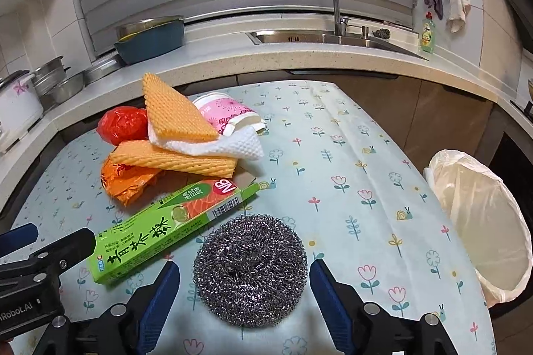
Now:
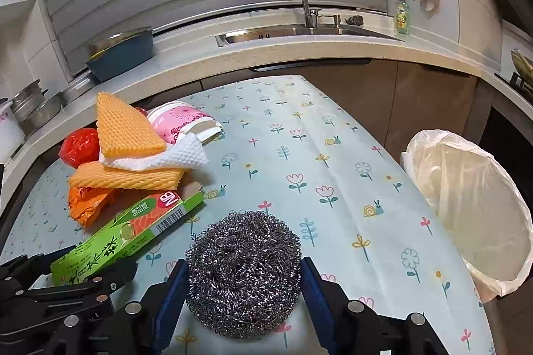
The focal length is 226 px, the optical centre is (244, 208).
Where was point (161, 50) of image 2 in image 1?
[190, 41]
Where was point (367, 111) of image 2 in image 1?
[388, 124]
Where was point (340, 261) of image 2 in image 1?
[379, 255]
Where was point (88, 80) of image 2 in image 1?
[114, 62]
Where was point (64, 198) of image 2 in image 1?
[91, 176]
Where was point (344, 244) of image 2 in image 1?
[382, 241]
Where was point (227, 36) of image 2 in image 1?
[257, 34]
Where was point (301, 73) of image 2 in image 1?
[334, 81]
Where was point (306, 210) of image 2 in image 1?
[350, 208]
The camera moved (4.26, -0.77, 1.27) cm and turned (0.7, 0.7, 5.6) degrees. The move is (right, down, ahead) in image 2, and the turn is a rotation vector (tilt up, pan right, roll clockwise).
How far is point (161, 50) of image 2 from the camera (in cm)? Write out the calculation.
Same point in image 1: (190, 41)
Lens distortion: too large to triangulate
Depth by eye ≈ 73.9 cm
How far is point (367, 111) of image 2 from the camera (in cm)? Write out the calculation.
Same point in image 1: (388, 124)
Lens distortion: too large to triangulate
Depth by eye ≈ 50.9 cm
